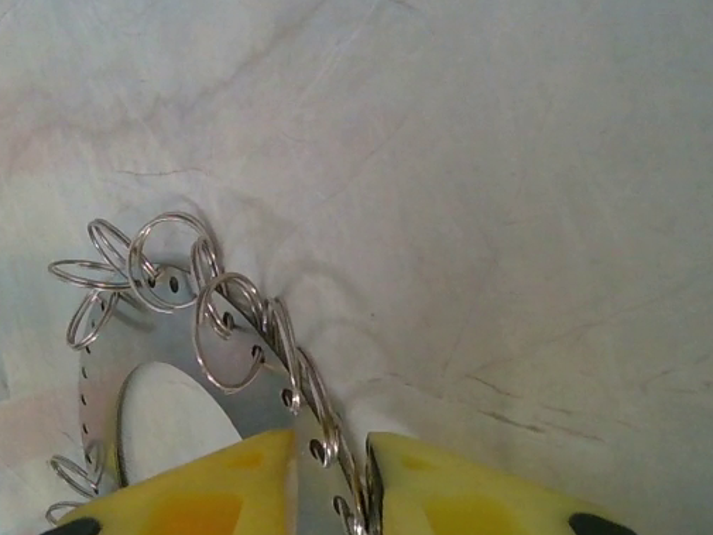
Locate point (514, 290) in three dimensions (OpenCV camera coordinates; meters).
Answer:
(0.023, 0.003, 0.082)

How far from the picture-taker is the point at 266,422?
0.399ft

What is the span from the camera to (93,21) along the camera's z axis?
0.486 ft

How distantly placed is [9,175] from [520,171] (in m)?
0.211

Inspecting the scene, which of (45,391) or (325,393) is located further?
(45,391)

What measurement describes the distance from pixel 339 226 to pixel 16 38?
0.163 metres

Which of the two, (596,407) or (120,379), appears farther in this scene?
(120,379)

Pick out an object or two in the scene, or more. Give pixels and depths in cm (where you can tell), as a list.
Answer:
- pale counter (555, 120): 7.4 cm
- wide flat grey metal keyring (247, 407)

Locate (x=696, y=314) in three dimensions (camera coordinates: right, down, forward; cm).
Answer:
(4.0, 0.5, 6.7)

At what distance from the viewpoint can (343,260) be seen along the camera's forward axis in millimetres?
102

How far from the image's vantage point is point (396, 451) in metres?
0.083

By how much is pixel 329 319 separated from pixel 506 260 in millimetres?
39

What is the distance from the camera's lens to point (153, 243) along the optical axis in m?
0.146

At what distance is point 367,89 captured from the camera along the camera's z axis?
92 mm

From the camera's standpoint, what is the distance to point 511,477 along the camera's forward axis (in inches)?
2.99

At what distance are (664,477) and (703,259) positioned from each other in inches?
1.12

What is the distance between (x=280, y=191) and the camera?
11.0cm

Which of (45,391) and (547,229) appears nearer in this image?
(547,229)
